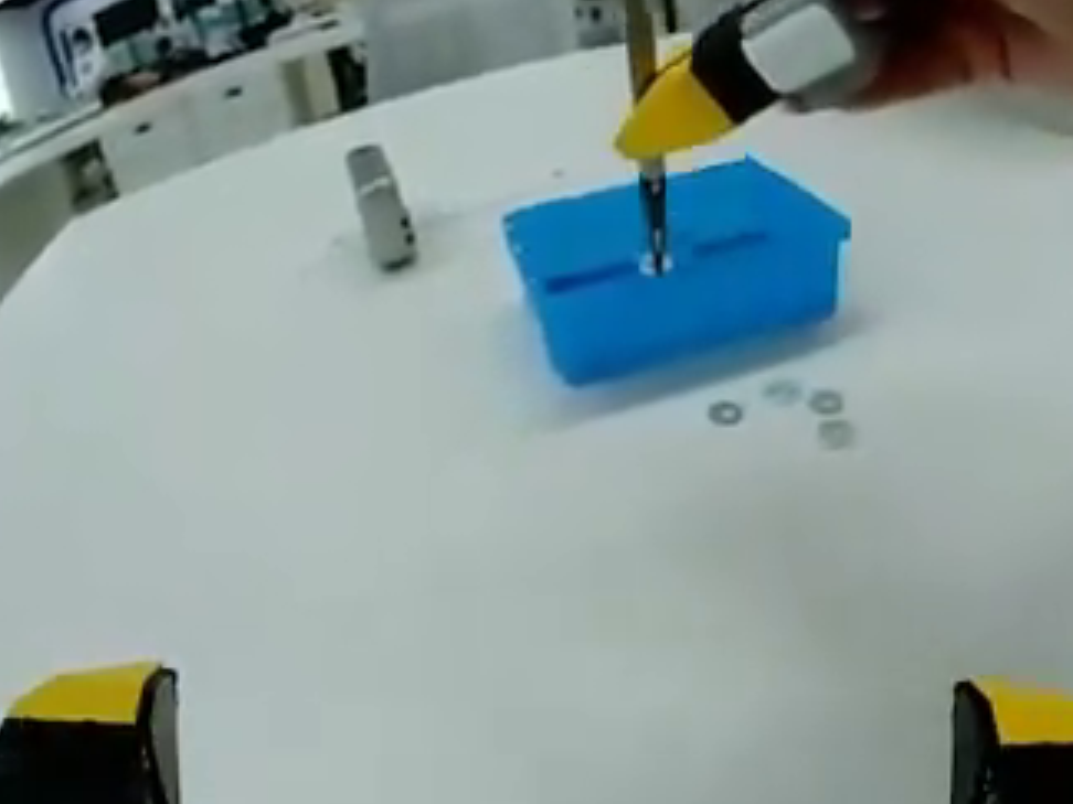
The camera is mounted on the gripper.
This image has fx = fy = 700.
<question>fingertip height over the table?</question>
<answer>10.1 cm</answer>
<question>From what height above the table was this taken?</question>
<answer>21.2 cm</answer>
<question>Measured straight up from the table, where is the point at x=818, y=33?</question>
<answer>17.5 cm</answer>
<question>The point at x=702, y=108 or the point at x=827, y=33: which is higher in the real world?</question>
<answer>the point at x=827, y=33</answer>
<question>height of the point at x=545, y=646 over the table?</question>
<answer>0.0 cm</answer>
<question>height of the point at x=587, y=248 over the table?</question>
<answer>2.1 cm</answer>
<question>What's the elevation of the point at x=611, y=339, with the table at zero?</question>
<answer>2.5 cm</answer>
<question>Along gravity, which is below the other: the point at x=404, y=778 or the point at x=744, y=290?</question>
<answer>the point at x=404, y=778</answer>
